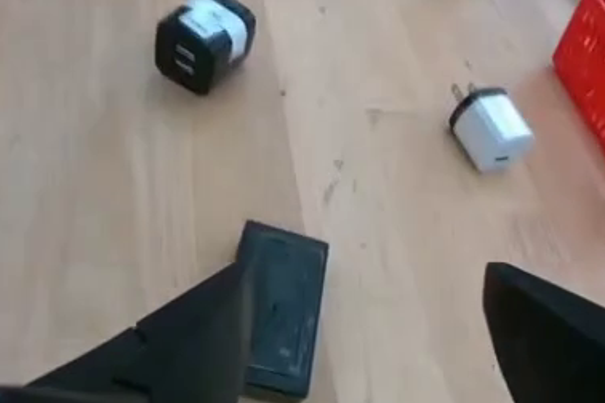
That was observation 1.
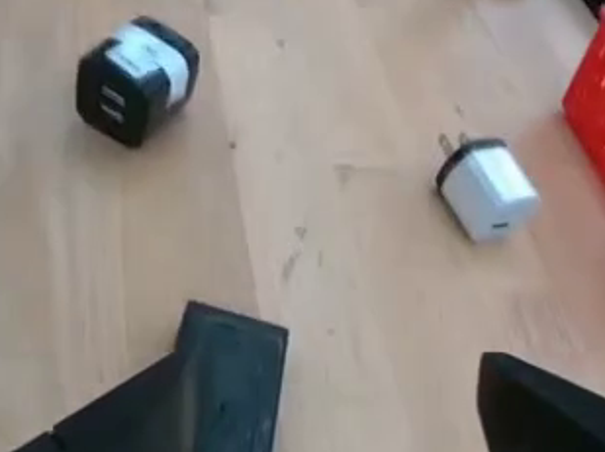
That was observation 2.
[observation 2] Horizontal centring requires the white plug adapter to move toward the left.
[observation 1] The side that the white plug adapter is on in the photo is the right.
